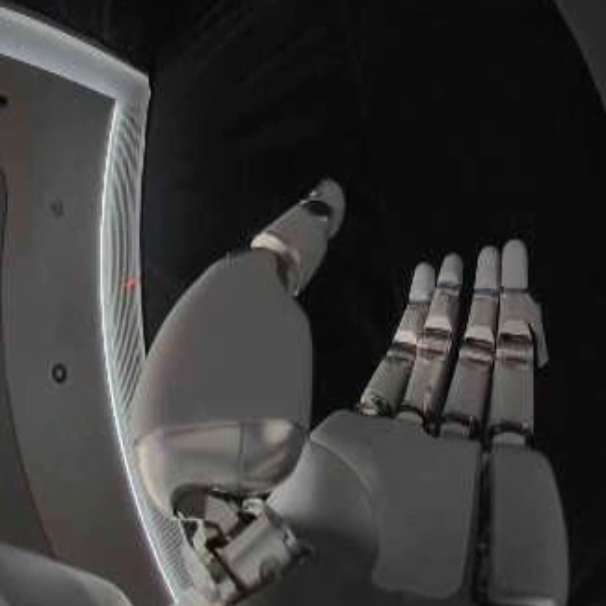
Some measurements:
Looking at this photo, would you say point x=311, y=121 is nearer to the camera than point x=188, y=106?
yep

Which object, point x=209, y=25 or point x=316, y=103, has more distance to the camera?
point x=209, y=25

What depth does the camera see point x=203, y=65 at?
around 38.2 inches

What distance is there between point x=203, y=65 and point x=209, y=25?
around 10.6 inches

